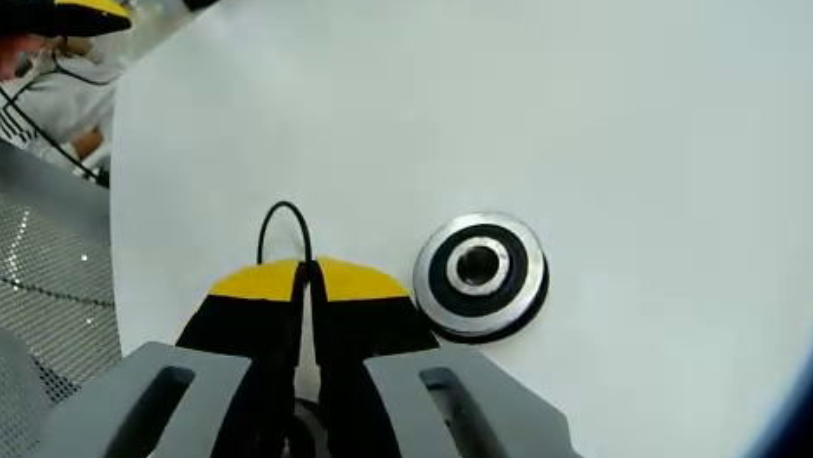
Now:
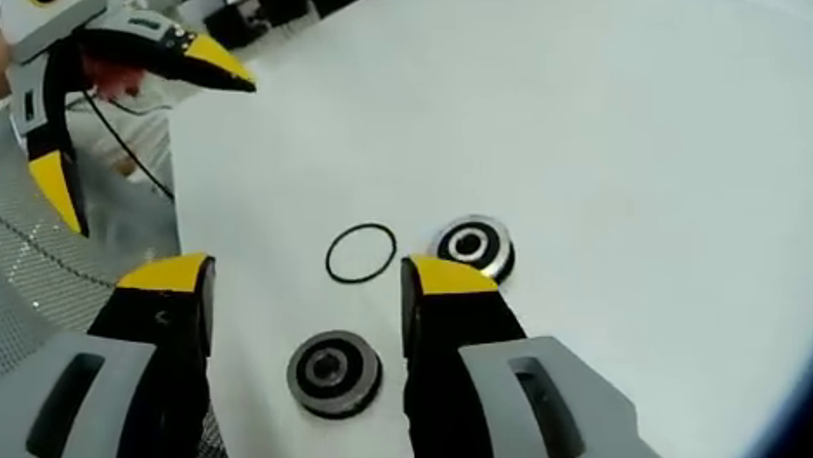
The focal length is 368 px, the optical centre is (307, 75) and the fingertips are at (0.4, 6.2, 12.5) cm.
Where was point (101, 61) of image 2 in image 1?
out of view
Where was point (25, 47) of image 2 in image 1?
out of view
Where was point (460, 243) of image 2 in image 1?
[463, 262]
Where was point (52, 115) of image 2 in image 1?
out of view
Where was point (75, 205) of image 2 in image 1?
out of view
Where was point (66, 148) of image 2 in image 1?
out of view
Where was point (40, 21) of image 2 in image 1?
out of view
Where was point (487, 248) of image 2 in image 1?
[509, 272]
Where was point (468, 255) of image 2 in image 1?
[480, 285]
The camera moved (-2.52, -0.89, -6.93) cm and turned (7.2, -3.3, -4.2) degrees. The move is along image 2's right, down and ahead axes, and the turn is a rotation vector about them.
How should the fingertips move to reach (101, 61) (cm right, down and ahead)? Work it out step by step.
Same point in image 1: out of view, so can't triangulate
Depth by eye ≈ 23.6 cm
Right of the camera ≈ -14.9 cm
Down from the camera ≈ -1.0 cm
Offset = (right, down, depth) - fingertips = (-14.9, -1.0, 23.6) - (0.4, 6.2, 12.5) = (-15.3, -7.2, 11.1) cm
Between the fingers? no
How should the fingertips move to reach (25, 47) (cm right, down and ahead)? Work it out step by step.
Same point in image 1: out of view, so can't triangulate
Depth by eye ≈ 18.2 cm
Right of the camera ≈ -17.9 cm
Down from the camera ≈ -1.8 cm
Offset = (right, down, depth) - fingertips = (-17.9, -1.8, 18.2) - (0.4, 6.2, 12.5) = (-18.3, -8.0, 5.7) cm
Between the fingers? no
